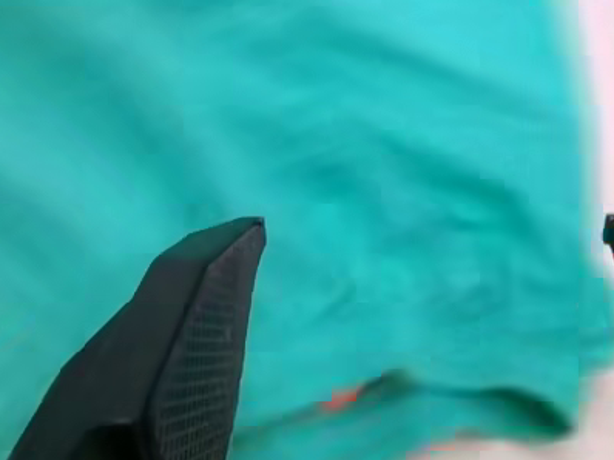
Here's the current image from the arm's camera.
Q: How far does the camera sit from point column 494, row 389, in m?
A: 0.23 metres or so.
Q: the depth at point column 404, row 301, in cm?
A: That's 23 centimetres.
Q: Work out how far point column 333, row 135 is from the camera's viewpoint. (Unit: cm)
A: 25 centimetres or so.
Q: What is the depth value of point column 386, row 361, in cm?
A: Roughly 22 centimetres from the viewpoint.
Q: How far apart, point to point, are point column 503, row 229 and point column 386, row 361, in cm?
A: approx 9 centimetres
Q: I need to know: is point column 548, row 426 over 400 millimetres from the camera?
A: No
